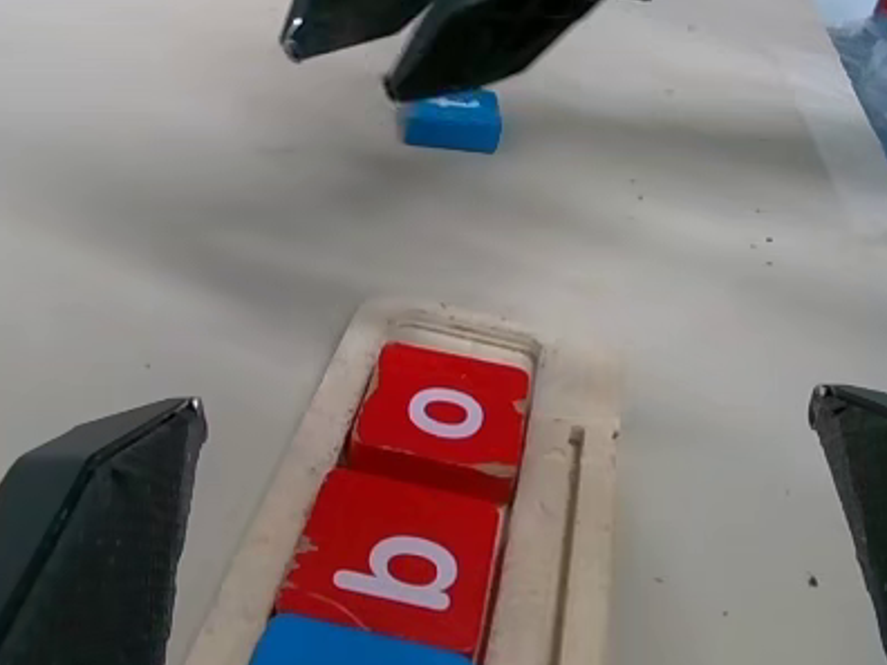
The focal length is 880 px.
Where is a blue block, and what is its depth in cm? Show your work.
Location: (453, 122)
Edge pixels: (397, 122), (500, 122)
Size in the image = 500 - 397 = 103 px
Physical size ~ 3.2 cm
Depth = focal length * physical size / size in the image = 880 * 3.2 / 103 = 27.3 cm
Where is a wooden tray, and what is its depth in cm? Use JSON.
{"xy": [554, 513], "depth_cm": 16.0}
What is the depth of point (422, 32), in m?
0.157
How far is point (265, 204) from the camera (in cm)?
23.7
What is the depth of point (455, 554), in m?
0.141
